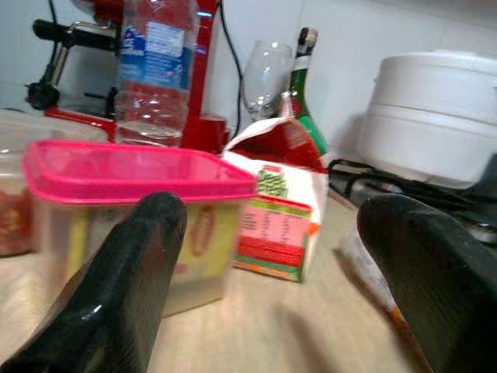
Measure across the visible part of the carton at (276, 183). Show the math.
True size ≈ 9.6 cm
Edges: (270, 118), (287, 280)
Size in pixels = √((287 - 270)² + (280 - 118)²) = 163 px
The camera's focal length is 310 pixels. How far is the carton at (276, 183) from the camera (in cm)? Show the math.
Depth = focal length × true size / size in pixels = 310 × 9.6 / 163 = 18.3 cm
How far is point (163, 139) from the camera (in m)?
0.281
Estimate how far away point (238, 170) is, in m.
0.155
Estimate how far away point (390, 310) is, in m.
0.168
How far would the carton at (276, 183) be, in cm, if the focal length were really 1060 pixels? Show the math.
Depth = focal length × true size / size in pixels = 1060 × 9.6 / 163 = 62.4 cm
